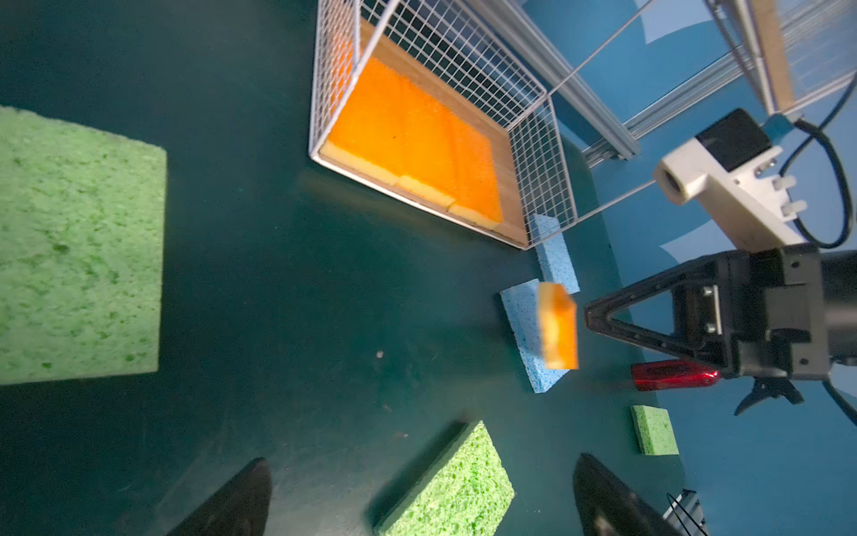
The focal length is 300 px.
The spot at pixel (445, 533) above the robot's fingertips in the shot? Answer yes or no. No.
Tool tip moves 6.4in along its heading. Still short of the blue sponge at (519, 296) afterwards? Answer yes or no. Yes.
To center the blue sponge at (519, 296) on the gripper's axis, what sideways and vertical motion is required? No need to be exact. Right by 12cm / down by 8cm.
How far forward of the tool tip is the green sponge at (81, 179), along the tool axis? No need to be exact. 9cm.
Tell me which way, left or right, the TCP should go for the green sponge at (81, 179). Left.
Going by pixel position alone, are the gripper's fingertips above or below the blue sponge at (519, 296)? Below.
